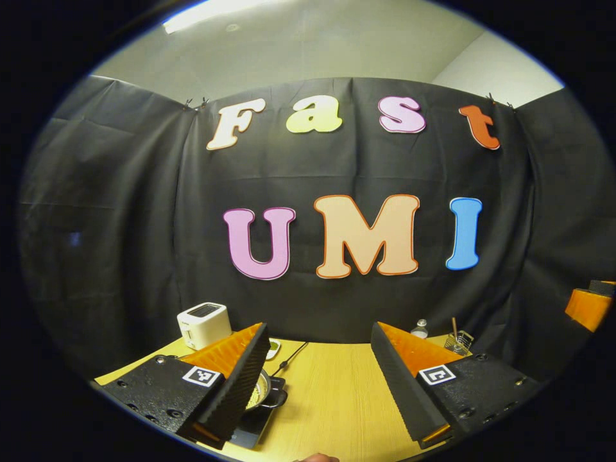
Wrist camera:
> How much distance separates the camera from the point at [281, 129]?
0.751 m
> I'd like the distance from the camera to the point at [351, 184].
0.674 m
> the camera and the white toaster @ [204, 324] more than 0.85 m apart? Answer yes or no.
no
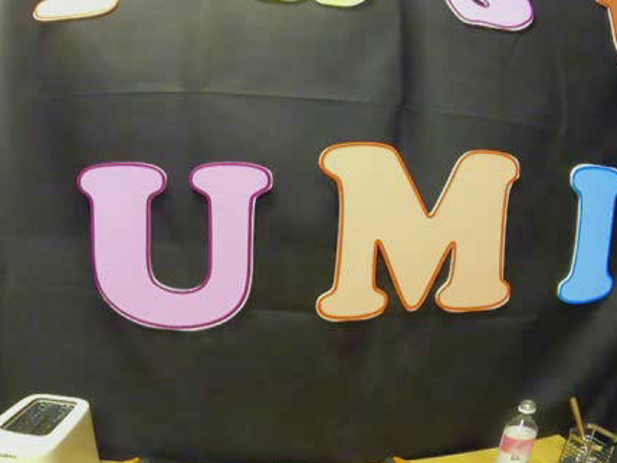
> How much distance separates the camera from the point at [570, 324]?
0.767 m
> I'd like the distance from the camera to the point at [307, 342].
0.720 m
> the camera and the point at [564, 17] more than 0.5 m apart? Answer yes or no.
yes
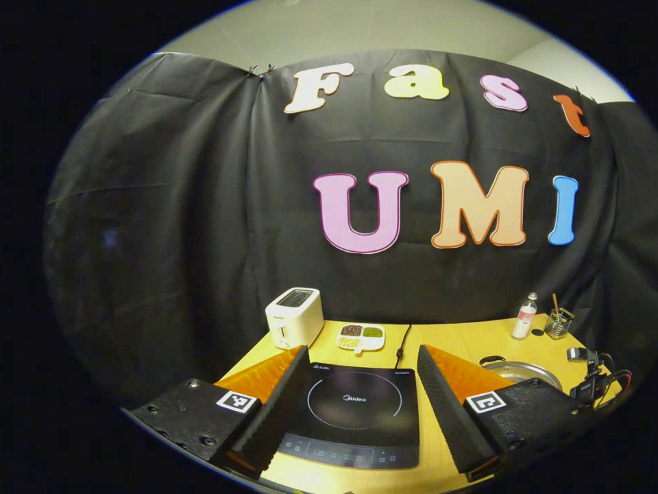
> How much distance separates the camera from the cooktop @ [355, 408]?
0.335 m
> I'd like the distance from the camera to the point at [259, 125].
0.763 m
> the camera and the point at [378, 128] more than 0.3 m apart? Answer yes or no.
yes
